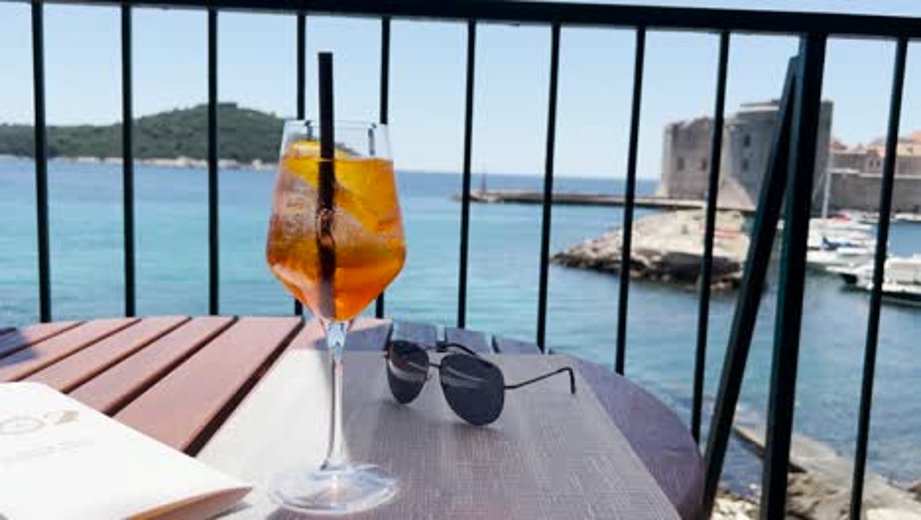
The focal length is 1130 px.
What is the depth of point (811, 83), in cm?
148.3
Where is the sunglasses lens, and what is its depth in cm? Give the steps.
Pixel: (473, 389)
Edge pixels: (447, 357), (496, 418)
Apparent size = √((496 − 447)² + (418 − 357)²) = 78 px
True size ≈ 6.2 cm
Depth = focal length × true size / apparent size = 1130 × 6.2 / 78 = 89.8 cm
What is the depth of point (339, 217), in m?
0.805
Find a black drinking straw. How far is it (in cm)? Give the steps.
Pixel: (327, 190)
Edge pixels: (325, 54), (327, 318)
Apparent size = √((327 − 325)² + (318 − 54)²) = 264 px
True size ≈ 18.8 cm
Depth = focal length × true size / apparent size = 1130 × 18.8 / 264 = 80.5 cm
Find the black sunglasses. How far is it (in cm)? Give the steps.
Pixel: (457, 379)
Edge pixels: (388, 365), (573, 392)
Apparent size = √((573 − 388)² + (392 − 365)²) = 187 px
True size ≈ 14.9 cm
Depth = focal length × true size / apparent size = 1130 × 14.9 / 187 = 90.0 cm
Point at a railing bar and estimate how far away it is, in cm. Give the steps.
Pixel: (707, 241)
Edge pixels: (695, 438), (727, 32)
Apparent size = √((727 − 695)² + (438 − 32)²) = 407 px
True size ≈ 56.3 cm
Depth = focal length × true size / apparent size = 1130 × 56.3 / 407 = 156.3 cm
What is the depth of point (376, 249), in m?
0.819
